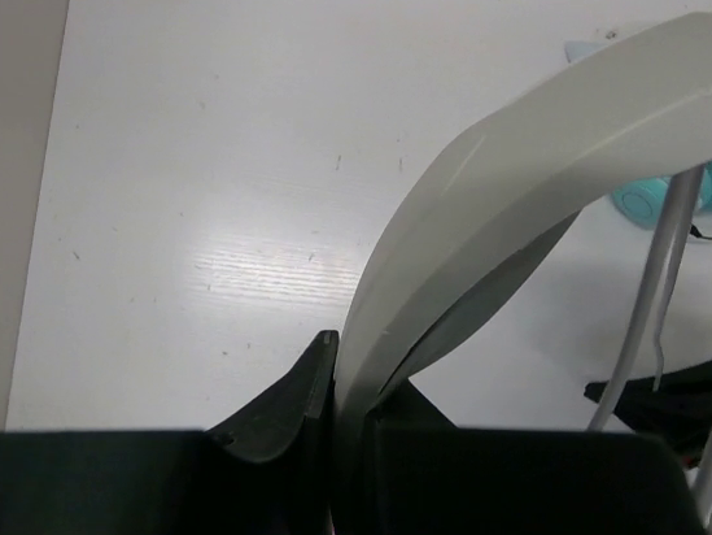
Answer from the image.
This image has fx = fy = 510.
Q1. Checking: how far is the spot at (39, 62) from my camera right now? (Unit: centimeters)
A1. Maybe 52.2 cm.

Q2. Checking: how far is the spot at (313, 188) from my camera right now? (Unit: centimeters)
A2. Maybe 53.5 cm.

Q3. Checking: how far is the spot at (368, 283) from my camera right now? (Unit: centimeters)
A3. Maybe 9.2 cm.

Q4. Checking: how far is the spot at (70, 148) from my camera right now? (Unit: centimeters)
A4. Maybe 54.3 cm.

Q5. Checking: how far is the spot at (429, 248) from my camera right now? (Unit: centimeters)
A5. Maybe 7.8 cm.

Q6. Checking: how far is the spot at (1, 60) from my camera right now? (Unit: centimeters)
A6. Maybe 47.6 cm.

